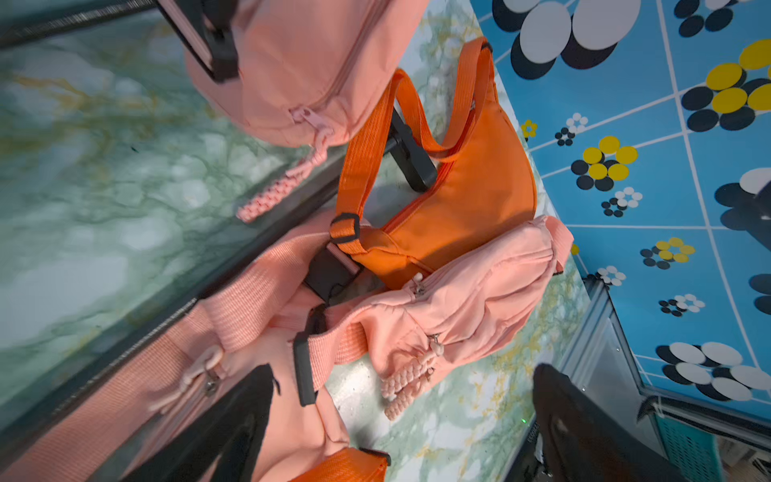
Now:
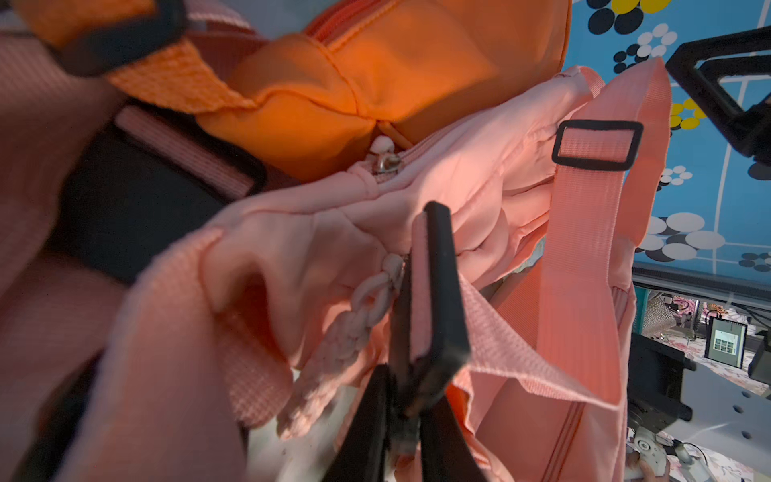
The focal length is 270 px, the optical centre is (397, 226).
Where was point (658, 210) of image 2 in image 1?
[688, 337]
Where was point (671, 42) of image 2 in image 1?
[639, 198]
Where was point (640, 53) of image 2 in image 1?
[619, 204]
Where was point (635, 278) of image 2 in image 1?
[691, 416]
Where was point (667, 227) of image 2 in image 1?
[705, 357]
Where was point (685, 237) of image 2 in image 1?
[729, 371]
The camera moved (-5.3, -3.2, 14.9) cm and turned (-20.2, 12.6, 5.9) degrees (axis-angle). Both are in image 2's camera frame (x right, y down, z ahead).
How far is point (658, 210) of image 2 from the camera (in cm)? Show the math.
Match in image 1: (688, 337)
Lens distortion: small
Corrected for the turn = (688, 337) rotated by (20.2, -12.6, -5.9) degrees = (576, 206)
Parallax in x = 576 − 658 = -82 px
Pixels from centre = 576 − 397 = 179 px
Depth = (focal length × move right − pixels from centre × move ahead) / parallax = (270 × (-5.3) − 179 × 14.9) / (-82) = (-1431 − 2667.1) / (-82) = -4098.1 / (-82) = 50.0 cm
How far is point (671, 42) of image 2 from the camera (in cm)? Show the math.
Match in image 1: (639, 198)
Lens distortion: small, but non-square pixels can throw off triangulation
Depth by eye ≈ 33.9 cm
